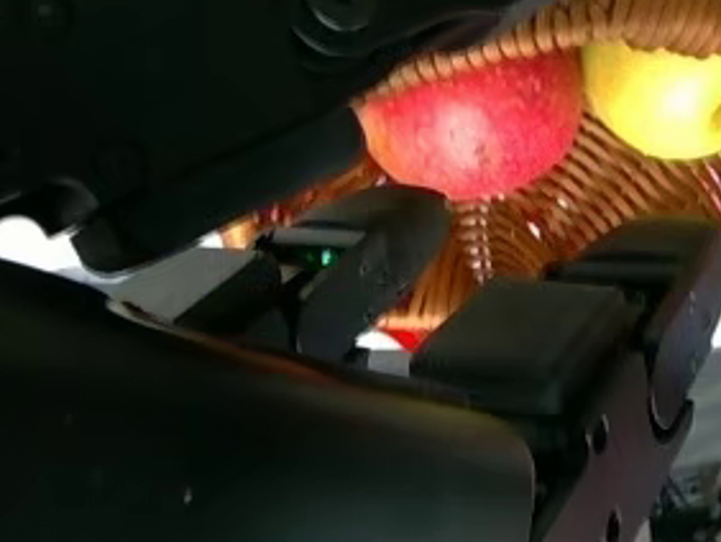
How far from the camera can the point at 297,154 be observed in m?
0.094

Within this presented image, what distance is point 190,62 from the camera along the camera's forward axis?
0.274 feet

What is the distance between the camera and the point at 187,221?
0.293ft

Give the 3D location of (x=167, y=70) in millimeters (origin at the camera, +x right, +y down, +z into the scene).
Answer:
(-15, -16, 83)

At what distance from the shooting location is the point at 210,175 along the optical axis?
0.288 feet

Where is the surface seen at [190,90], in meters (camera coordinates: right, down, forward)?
(-0.013, -0.015, 0.084)

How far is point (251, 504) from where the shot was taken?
6.8 centimetres

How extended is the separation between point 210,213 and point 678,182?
0.260m

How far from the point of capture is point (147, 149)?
0.082 m

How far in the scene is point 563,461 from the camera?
11.3 cm

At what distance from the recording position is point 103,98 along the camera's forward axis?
80mm

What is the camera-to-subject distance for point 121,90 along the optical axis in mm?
81

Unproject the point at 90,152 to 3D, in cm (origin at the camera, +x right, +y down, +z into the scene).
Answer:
(-2.0, -0.9, 8.1)
